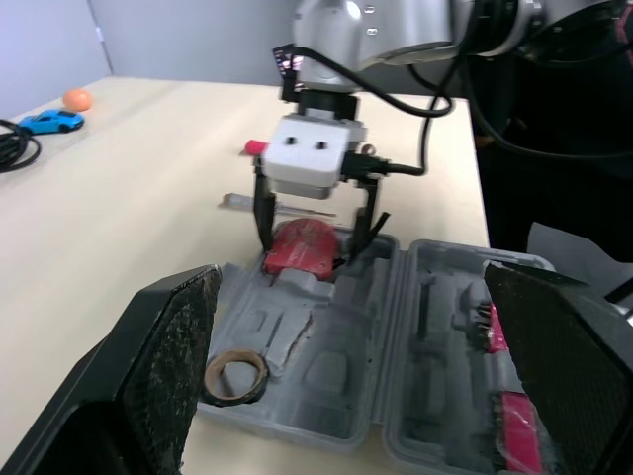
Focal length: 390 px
Depth of the spot at pixel (x=479, y=349) from the viewer? Use cm. 27.5 centimetres from the camera.
How far does the spot at pixel (x=269, y=415) lie from the point of view of this shot? Use cm. Depth: 23.8 centimetres.
How far away from the viewer does the spot at pixel (x=430, y=348) sit? Use cm. Depth: 27.6 centimetres.
I need to know if the spot at pixel (x=268, y=300) is closer than 10 centimetres to the camera. (yes/no) no
Distance, the spot at pixel (x=269, y=415) to the spot at pixel (x=479, y=349)? Use cm. roughly 15.2 centimetres
Which object lies further away from the lens, the spot at pixel (x=250, y=142) or the spot at pixel (x=313, y=323)? Probably the spot at pixel (x=250, y=142).
